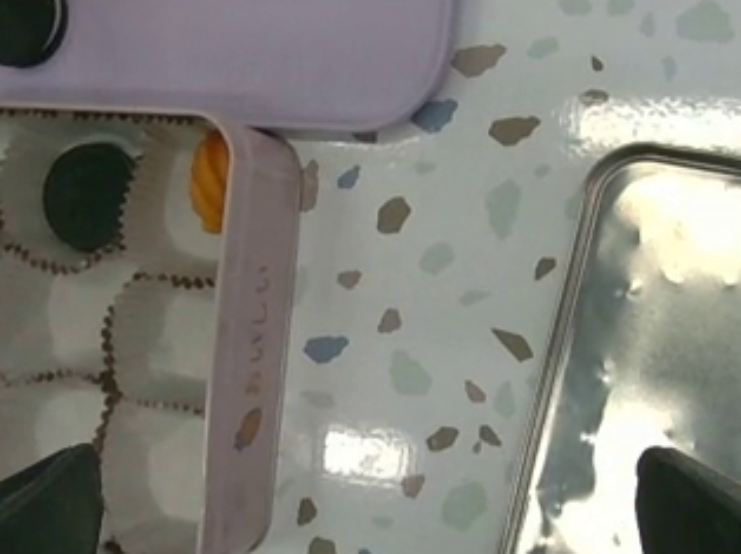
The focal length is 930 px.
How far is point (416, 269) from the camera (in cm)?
36.8
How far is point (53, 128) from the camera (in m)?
0.39
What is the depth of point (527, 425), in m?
0.36
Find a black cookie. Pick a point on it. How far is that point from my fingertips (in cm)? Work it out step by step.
Where the fingertips would meet: pixel (366, 470), depth ≈ 14.9 cm
Black cookie: pixel (88, 192), depth ≈ 39.4 cm
Ahead = object depth − fingertip depth = 39.4 − 14.9 = 24.5 cm
Right of the fingertips ≈ -12.1 cm
Down from the fingertips ≈ -8.9 cm
Distance = √(ahead² + right² + down²) = √(24.5² + (-12.1)² + (-8.9)²) = 28.7 cm
